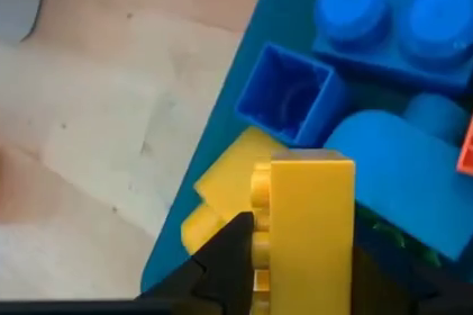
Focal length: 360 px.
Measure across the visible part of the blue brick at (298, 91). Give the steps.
Real size ≈ 3.1 cm
Edges: (276, 138), (314, 59)
Apparent size = √((314 − 276)² + (138 − 59)²) = 88 px
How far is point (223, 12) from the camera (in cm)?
22.1
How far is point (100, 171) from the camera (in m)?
0.263
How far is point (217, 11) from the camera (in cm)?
22.3
